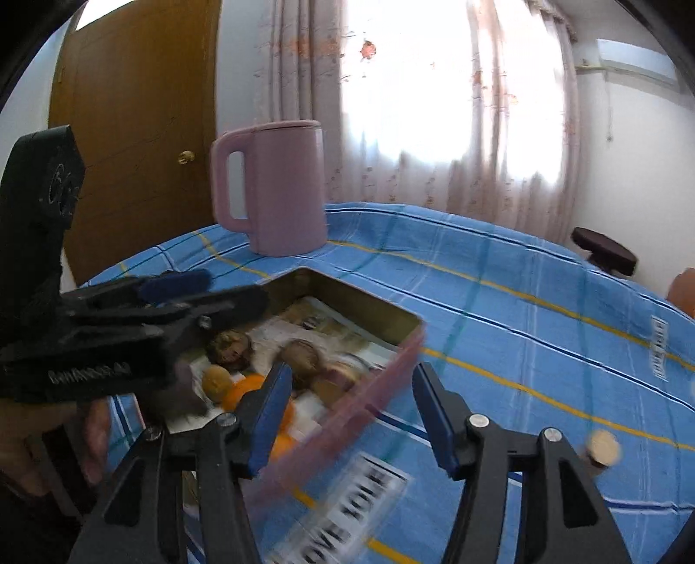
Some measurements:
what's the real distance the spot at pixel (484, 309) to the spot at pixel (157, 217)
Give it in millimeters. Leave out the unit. 1095
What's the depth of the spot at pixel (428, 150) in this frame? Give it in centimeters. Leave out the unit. 106.6
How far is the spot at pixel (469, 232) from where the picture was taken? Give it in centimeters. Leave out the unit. 35.7
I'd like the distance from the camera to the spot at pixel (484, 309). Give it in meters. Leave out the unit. 0.277
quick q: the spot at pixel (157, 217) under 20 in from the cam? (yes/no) no
